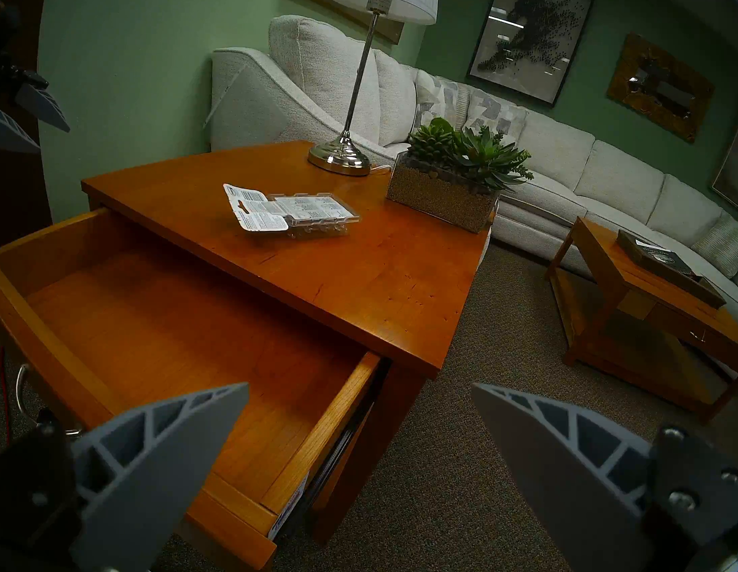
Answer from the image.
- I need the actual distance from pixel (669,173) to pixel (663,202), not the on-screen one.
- 0.4 m
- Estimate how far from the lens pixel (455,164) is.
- 0.6 m
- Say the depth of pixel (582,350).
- 1.3 m
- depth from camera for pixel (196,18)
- 0.8 m
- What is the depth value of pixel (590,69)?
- 2.3 m
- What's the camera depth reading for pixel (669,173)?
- 2.4 m
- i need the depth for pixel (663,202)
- 2.3 m
